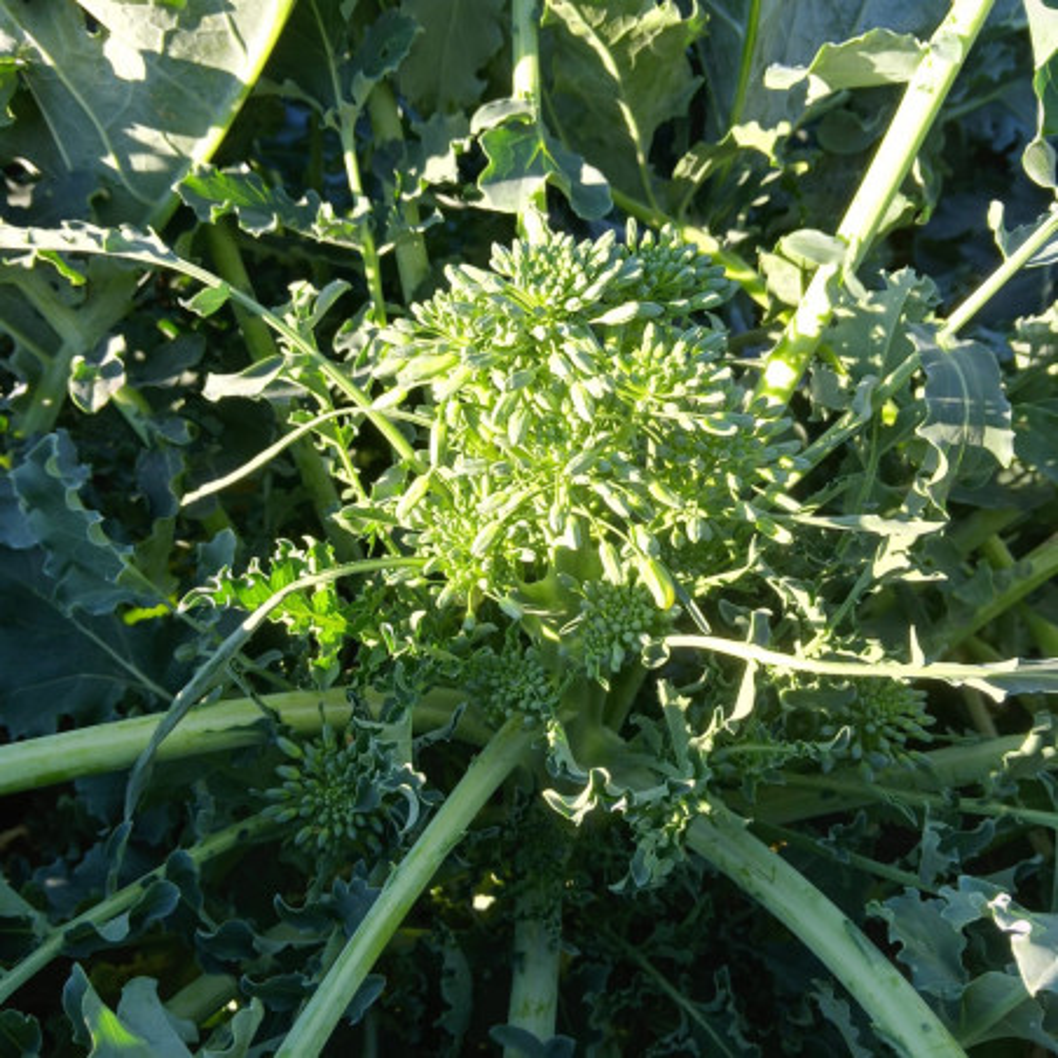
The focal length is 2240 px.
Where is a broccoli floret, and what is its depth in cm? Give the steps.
Location: (345, 792)
Opposite edges: (270, 789), (420, 794)
Size in the image = √((420 - 270)² + (794 - 789)²) = 150 px
Real size ≈ 3.8 cm
Depth = focal length · real size / size in the image = 2240 · 3.8 / 150 = 56.7 cm
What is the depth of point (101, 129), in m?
0.652
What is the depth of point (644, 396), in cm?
52.9
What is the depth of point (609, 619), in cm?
55.9
